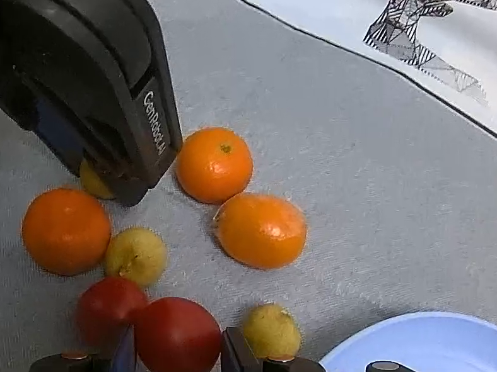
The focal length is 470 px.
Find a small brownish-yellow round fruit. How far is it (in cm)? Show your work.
Location: (136, 253)
Opposite edges: (108, 245), (166, 264)
Apparent span = √((166 − 108)² + (264 − 245)²) = 61 px
Real span ≈ 2.6 cm
Depth = focal length × real span / apparent span = 470 × 2.6 / 61 = 20.0 cm
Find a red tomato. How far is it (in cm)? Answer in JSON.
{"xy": [178, 338], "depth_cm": 14.2}
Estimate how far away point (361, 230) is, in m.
0.251
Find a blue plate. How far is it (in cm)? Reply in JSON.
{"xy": [465, 353], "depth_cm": 19.7}
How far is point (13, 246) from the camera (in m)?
0.216
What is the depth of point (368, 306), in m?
0.225
